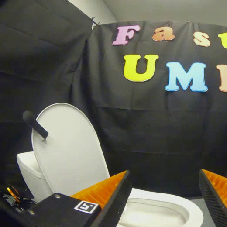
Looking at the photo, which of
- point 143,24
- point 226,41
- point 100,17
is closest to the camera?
point 226,41

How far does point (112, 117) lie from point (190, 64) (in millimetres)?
842

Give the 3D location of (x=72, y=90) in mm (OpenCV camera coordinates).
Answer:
(-400, -235, 1301)

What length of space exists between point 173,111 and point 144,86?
1.083 ft

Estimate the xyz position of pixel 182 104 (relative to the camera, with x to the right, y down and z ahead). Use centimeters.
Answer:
(53.5, -8.2, 102.0)

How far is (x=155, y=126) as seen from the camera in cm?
108.5

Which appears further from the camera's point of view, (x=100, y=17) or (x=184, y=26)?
(x=100, y=17)

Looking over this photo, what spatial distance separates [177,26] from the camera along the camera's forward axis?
3.568 ft

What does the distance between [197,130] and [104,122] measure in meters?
0.768

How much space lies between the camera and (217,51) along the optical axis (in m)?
0.931

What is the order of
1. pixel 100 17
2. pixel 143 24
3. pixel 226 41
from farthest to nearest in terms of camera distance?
pixel 100 17, pixel 143 24, pixel 226 41

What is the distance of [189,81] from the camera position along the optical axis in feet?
3.322

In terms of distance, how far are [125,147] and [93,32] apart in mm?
1353

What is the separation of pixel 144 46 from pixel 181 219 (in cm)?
142.0

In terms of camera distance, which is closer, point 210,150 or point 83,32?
point 210,150

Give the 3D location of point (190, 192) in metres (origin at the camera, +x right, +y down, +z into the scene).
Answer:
(0.612, 0.837, 0.961)

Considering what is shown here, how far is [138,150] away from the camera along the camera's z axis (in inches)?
44.13

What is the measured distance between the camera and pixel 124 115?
1170 mm

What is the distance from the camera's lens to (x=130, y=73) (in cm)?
118.8

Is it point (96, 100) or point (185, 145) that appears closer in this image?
point (185, 145)

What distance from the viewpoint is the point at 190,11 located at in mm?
1421

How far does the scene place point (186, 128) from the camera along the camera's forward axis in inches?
39.40

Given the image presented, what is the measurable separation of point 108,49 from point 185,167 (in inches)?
55.36
